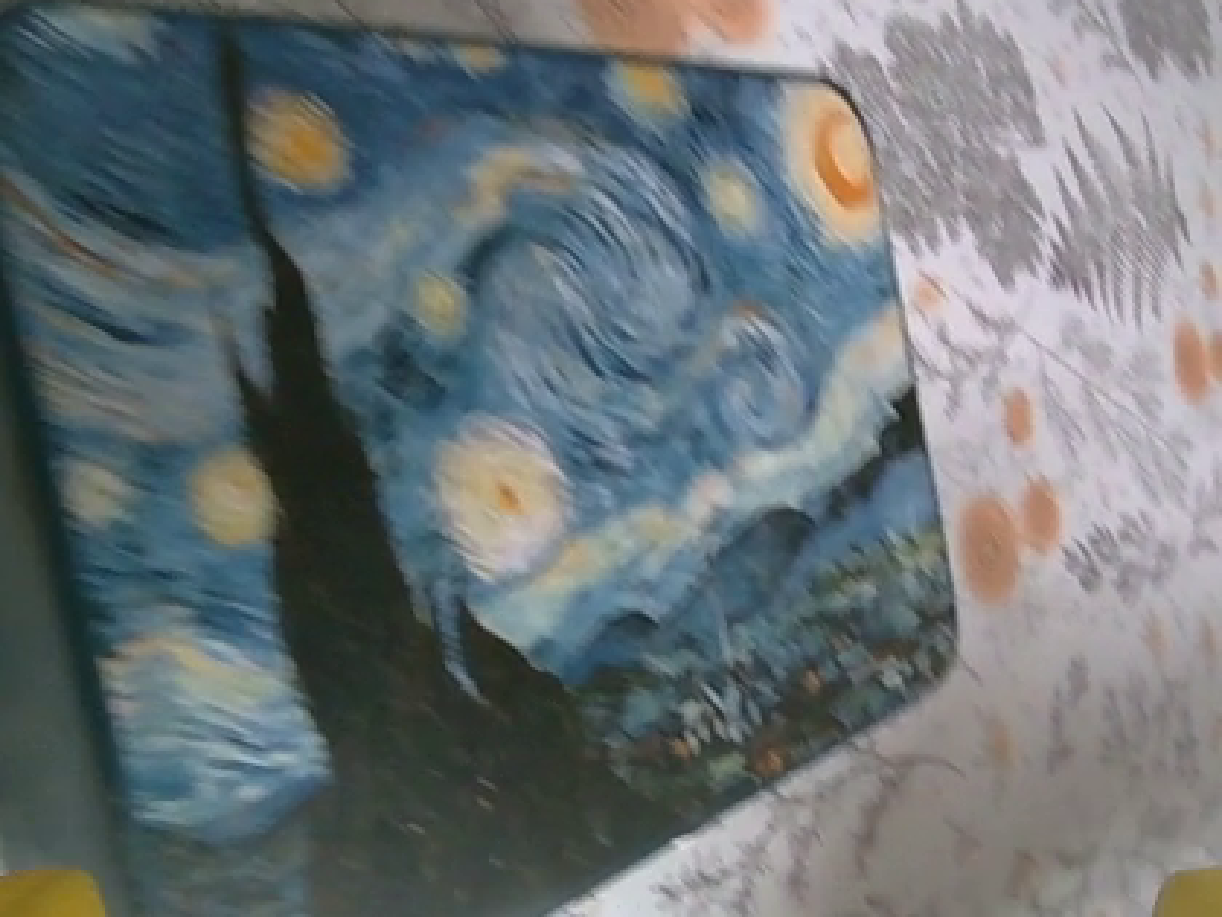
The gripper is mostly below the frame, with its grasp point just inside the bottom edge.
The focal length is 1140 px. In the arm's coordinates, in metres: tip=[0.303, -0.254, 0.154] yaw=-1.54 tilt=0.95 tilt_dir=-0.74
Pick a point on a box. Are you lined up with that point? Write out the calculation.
Box: pixel (498, 499)
Where the gripper would land if lowered vertically: (307, 847)
Offset right in the picture: about 0.027 m
Offset up in the picture: about 0.046 m
Picture right, in the arm's axes = (cos(yaw), sin(yaw)) = (cos(-1.54), sin(-1.54)) = (0.031, -1.000)
Picture up, in the arm's axes = (-sin(yaw), cos(yaw)) = (1.000, 0.031)
Move = offset right * picture right + offset up * picture up = 0.027 * (0.031, -1.000) + 0.046 * (1.000, 0.031) = (0.047, -0.026) m
New position = tip + move = (0.303, -0.254) + (0.047, -0.026) = (0.350, -0.280) m
Length of the move = sqrt(0.047^2 + (-0.026)^2) = 0.054 m
Lined up (within 0.02 m)? 0.054 >= 0.02, so no
